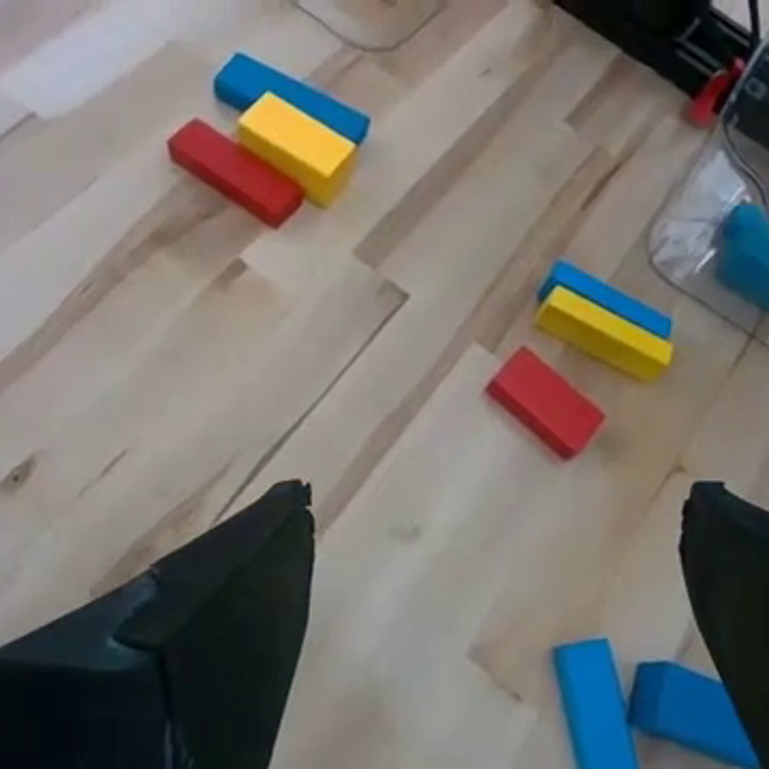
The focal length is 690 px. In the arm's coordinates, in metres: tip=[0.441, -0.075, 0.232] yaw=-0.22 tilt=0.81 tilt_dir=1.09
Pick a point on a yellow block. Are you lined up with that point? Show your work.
Yellow block: at (310, 152)
Going straight down, the gripper lands at: (329, 639)
Gap right in the image ≈ -0.030 m
Gap up in the image ≈ 0.250 m
Image right, in the arm's axes = (cos(yaw), sin(yaw)) = (cos(-0.22), sin(-0.22)) = (0.976, -0.218)
Image up, in the arm's axes = (-sin(yaw), cos(yaw)) = (0.218, 0.976)
Move = gap right × image right + gap up × image up = -0.030 × (0.976, -0.218) + 0.250 × (0.218, 0.976) = (0.025, 0.251) m
New position = tip + move = (0.441, -0.075) + (0.025, 0.251) = (0.466, 0.176) m
Length of the move = √(0.025² + 0.251²) = 0.252 m
Lined up (within 0.02 m)? 0.252 ≥ 0.02, so no
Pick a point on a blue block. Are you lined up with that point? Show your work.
Blue block: at (244, 82)
Going straight down, the gripper lands at: (329, 639)
Gap right in the image ≈ -0.073 m
Gap up in the image ≈ 0.309 m
Image right, in the arm's axes = (cos(yaw), sin(yaw)) = (cos(-0.22), sin(-0.22)) = (0.976, -0.218)
Image up, in the arm's axes = (-sin(yaw), cos(yaw)) = (0.218, 0.976)
Move = gap right × image right + gap up × image up = -0.073 × (0.976, -0.218) + 0.309 × (0.218, 0.976) = (-0.004, 0.317) m
New position = tip + move = (0.441, -0.075) + (-0.004, 0.317) = (0.437, 0.242) m
Length of the move = √((-0.004)² + 0.317²) = 0.317 m
Lined up (within 0.02 m)? 0.317 ≥ 0.02, so no
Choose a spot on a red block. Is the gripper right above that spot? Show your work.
Red block: at (210, 157)
Going straight down, the gripper lands at: (329, 639)
Gap right in the image ≈ -0.085 m
Gap up in the image ≈ 0.252 m
Image right, in the arm's axes = (cos(yaw), sin(yaw)) = (cos(-0.22), sin(-0.22)) = (0.976, -0.218)
Image up, in the arm's axes = (-sin(yaw), cos(yaw)) = (0.218, 0.976)
Move = gap right × image right + gap up × image up = -0.085 × (0.976, -0.218) + 0.252 × (0.218, 0.976) = (-0.028, 0.264) m
New position = tip + move = (0.441, -0.075) + (-0.028, 0.264) = (0.413, 0.189) m
Length of the move = √((-0.028)² + 0.264²) = 0.265 m
Lined up (within 0.02 m)? 0.265 ≥ 0.02, so no
